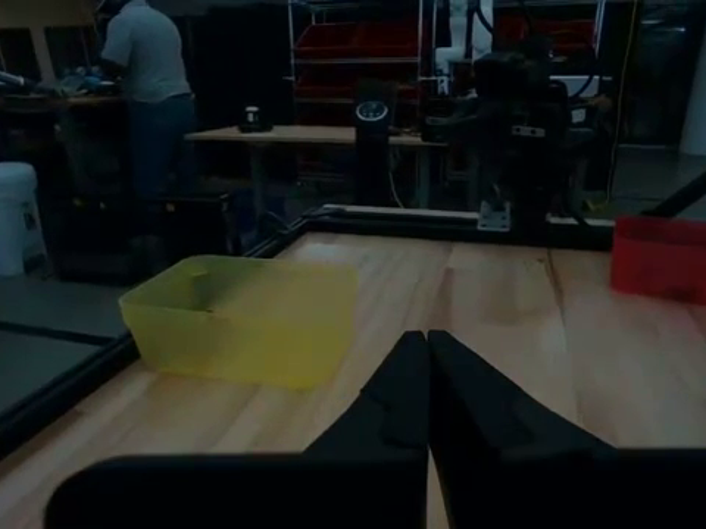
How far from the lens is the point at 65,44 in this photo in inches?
160.56

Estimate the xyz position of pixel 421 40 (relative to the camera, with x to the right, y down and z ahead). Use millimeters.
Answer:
(531, -1732, 3650)

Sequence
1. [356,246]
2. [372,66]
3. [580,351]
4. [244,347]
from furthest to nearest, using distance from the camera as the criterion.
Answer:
[372,66], [356,246], [580,351], [244,347]

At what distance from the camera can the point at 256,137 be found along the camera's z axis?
10.131 ft

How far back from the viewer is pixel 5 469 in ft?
1.060

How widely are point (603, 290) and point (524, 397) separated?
1.830 feet

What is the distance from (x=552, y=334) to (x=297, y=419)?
0.265m

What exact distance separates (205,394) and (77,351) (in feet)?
6.607

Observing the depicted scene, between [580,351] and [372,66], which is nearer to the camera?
[580,351]

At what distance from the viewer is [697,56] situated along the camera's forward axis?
13.806 ft

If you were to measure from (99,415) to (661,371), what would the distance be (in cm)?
46.2

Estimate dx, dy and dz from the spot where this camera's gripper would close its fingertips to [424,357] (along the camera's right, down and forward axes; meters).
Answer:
(-0.005, -0.003, -0.021)

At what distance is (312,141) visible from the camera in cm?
293.3

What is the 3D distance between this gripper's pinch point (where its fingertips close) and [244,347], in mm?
292

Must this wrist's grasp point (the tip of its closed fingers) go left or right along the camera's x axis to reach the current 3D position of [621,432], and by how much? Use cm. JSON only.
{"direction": "right", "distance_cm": 17.5}

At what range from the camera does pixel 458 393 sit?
0.240ft

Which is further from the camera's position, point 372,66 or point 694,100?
point 694,100

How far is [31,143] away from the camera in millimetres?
3338

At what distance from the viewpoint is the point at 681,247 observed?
0.499 m

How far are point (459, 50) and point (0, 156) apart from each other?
10.154 ft

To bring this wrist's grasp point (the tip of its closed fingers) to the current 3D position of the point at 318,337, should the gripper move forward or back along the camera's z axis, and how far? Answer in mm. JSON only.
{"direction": "forward", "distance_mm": 269}

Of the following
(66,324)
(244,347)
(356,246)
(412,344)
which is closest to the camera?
(412,344)

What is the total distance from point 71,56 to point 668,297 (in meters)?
4.826

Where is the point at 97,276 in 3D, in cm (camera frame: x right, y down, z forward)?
(-146.5, 7.3, 283.3)

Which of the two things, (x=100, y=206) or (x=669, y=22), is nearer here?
(x=100, y=206)

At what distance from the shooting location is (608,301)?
0.524 meters

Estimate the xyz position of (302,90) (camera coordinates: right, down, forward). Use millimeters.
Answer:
(-414, -1443, 3986)
